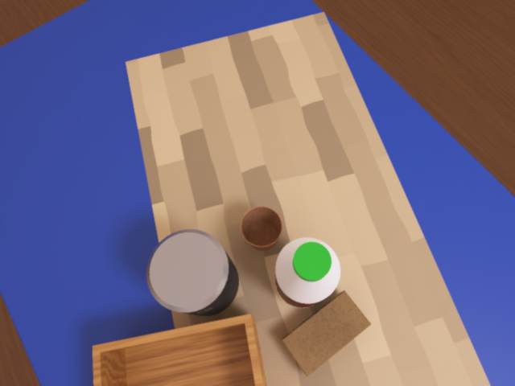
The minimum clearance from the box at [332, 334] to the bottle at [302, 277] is 0.3 inches.
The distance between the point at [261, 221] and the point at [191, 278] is 5.7 inches.
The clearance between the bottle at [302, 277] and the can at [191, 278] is 1.6 inches.
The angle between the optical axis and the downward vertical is 20°.
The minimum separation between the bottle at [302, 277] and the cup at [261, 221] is 0.7 inches.
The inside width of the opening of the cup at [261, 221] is 1.7 inches.
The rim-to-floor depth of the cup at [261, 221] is 1.7 inches.
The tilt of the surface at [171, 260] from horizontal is 0°.
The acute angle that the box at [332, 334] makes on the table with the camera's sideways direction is 36°.
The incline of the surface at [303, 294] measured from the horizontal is 61°.
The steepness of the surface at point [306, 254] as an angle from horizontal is 0°.
